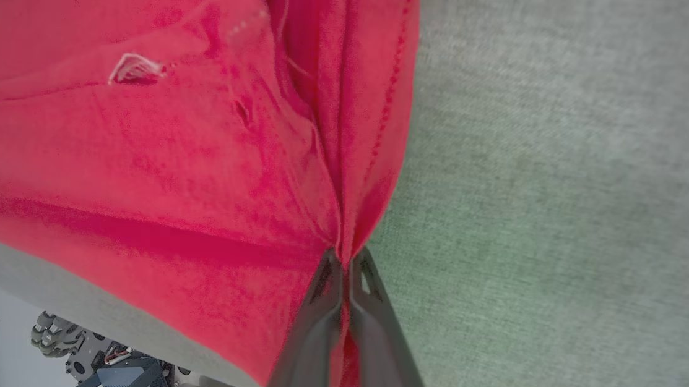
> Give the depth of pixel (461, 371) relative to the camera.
124 mm
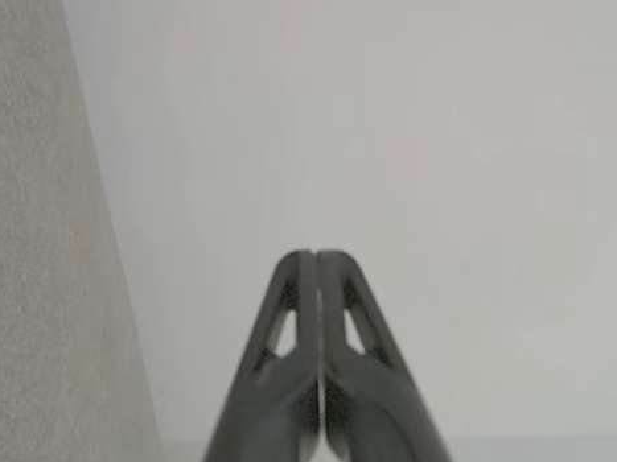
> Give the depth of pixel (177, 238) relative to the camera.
716 mm
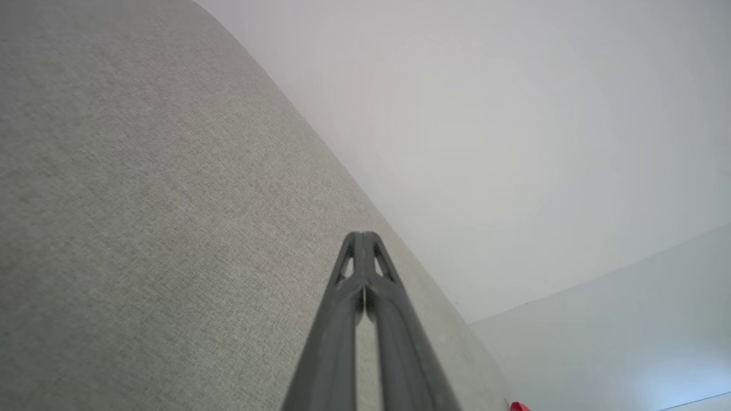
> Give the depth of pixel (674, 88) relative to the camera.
480 mm
